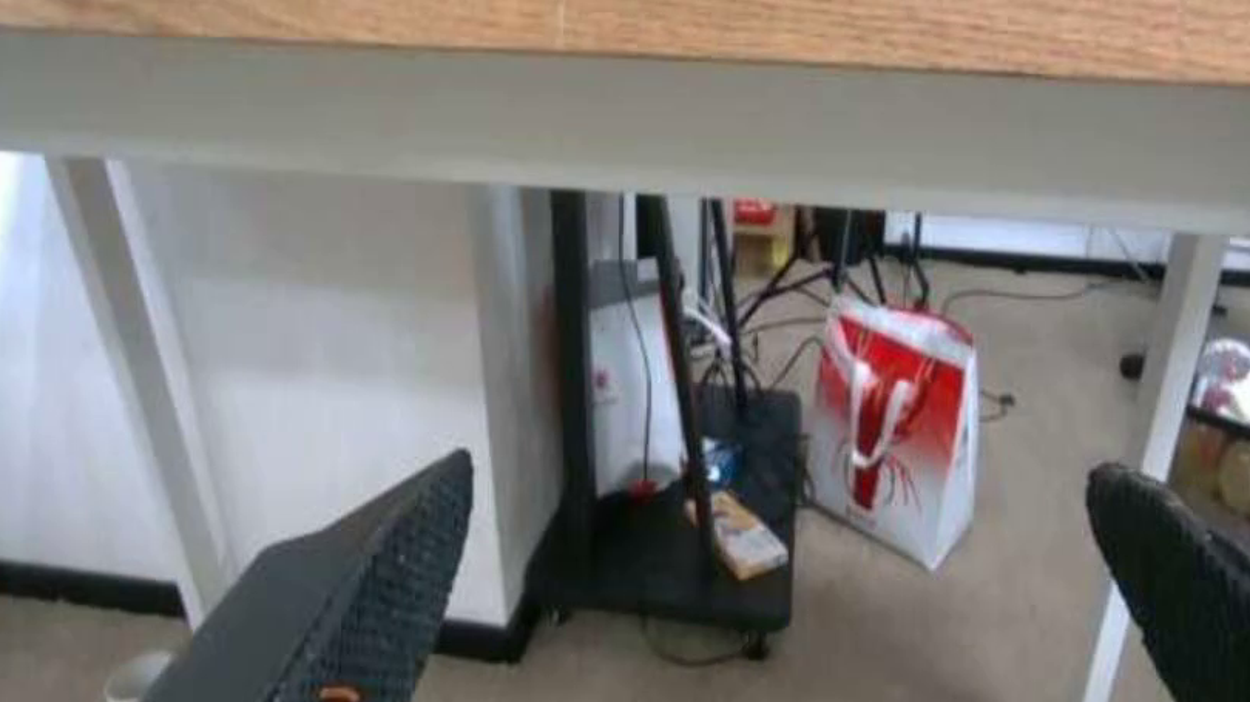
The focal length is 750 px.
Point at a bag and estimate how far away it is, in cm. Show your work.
Location: (894, 426)
Edges: (811, 423), (976, 445)
Apparent size = √((976 − 811)² + (445 − 423)²) = 166 px
True size ≈ 31.5 cm
Depth = focal length × true size ÷ apparent size = 750 × 31.5 ÷ 166 = 142.3 cm
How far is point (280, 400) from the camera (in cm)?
105.0
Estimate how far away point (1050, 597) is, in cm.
129.2
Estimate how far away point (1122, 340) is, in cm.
215.4
